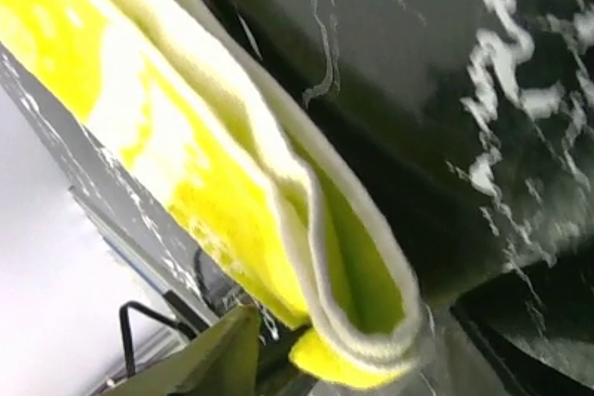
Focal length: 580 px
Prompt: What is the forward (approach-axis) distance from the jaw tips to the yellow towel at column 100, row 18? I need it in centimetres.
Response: 6.5

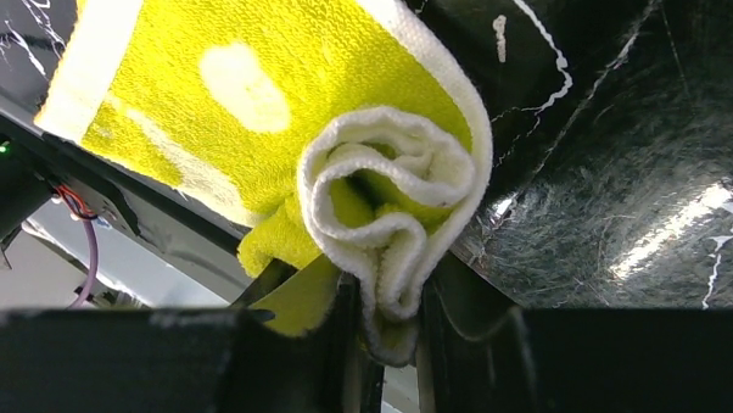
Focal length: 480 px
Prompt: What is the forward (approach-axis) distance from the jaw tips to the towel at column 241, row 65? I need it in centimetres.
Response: 2.2

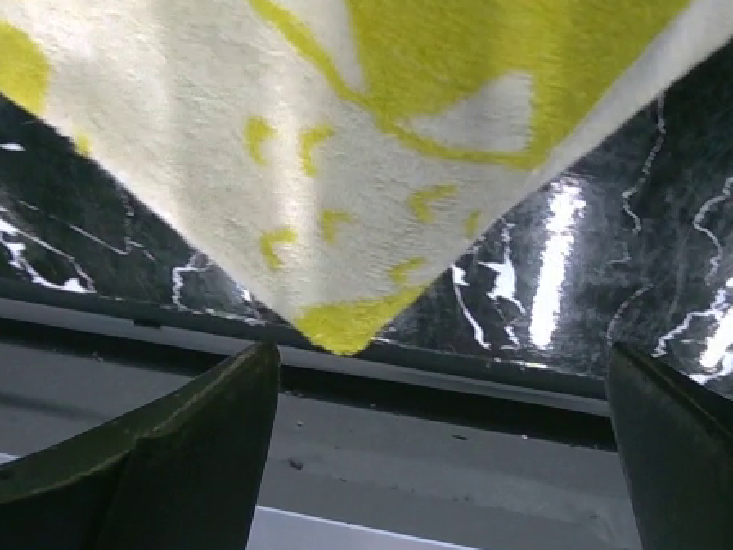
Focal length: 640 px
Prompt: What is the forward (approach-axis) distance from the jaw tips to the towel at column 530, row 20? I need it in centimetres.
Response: 2.8

